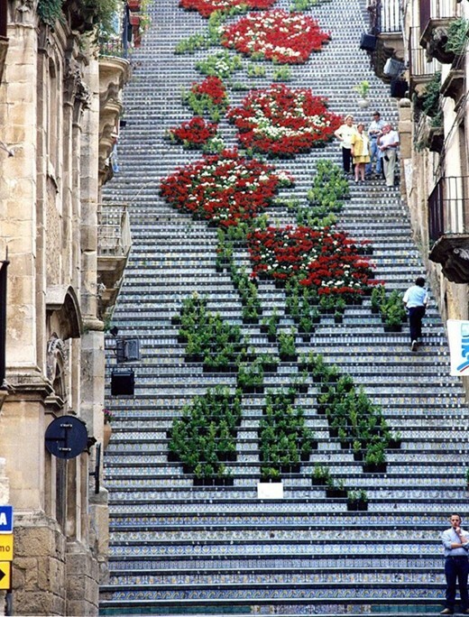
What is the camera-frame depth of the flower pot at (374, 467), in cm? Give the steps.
Edge pixels: (362, 468), (387, 467)
Actual size parallel to the image plane ~ 38.5 cm
Size in pixels = sqrt((387 - 362)**2 + (468 - 467)**2) = 25 px
Focal length ~ 2070 px
Distance from the camera = focal length * actual size / size in pixels = 2070 * 38.5 / 25 = 3187.8 cm
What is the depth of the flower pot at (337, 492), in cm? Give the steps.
Edge pixels: (325, 492), (347, 492)
Actual size parallel to the image plane ~ 34.0 cm
Size in pixels = 347 - 325 = 22 px
Distance from the camera = focal length * actual size / size in pixels = 2070 * 34.0 / 22 = 3199.1 cm
